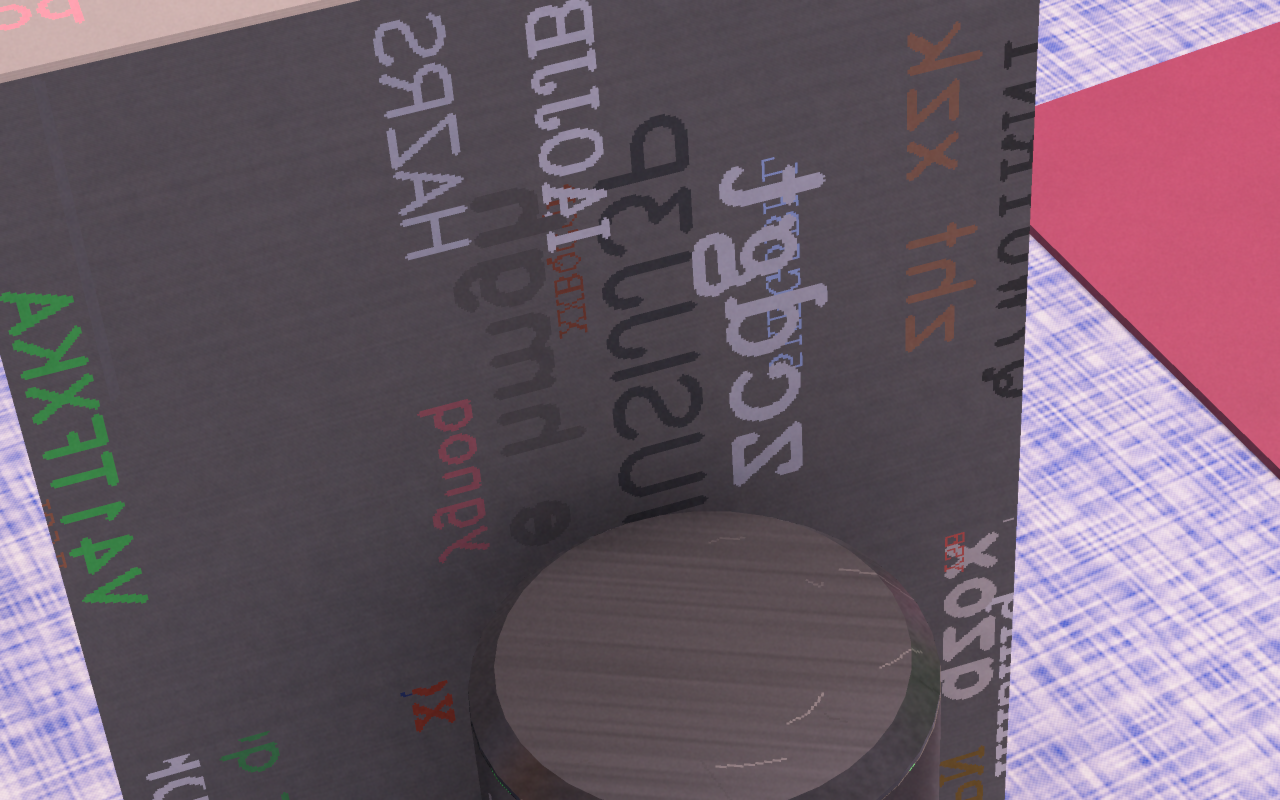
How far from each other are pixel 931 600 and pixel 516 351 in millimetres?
100

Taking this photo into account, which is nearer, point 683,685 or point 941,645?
point 683,685

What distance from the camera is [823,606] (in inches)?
15.12

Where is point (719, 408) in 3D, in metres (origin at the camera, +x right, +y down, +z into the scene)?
(0.012, 0.001, 0.410)

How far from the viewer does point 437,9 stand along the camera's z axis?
351 mm

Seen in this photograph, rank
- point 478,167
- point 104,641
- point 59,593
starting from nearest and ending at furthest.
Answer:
point 478,167
point 104,641
point 59,593

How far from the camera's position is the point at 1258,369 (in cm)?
59.8

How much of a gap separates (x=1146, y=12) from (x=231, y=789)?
382 mm

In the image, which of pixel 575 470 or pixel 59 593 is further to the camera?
pixel 59 593

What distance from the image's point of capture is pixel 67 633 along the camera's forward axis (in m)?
0.562

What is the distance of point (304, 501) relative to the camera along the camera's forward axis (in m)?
0.395

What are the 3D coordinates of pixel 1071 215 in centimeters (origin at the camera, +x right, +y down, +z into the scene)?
(10.2, -4.4, 64.3)

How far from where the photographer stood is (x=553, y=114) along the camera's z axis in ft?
1.204

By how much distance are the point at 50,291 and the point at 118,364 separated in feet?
0.052

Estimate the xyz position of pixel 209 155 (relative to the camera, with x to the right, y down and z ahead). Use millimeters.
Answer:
(-56, -32, 353)

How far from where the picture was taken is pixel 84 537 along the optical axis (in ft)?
1.265

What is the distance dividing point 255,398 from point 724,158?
0.074m

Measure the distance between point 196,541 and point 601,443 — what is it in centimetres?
6.1

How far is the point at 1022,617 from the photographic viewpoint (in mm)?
549

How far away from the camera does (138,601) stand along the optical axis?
1.300ft

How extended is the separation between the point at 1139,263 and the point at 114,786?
26.1cm

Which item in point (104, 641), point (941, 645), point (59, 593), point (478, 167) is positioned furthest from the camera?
point (59, 593)
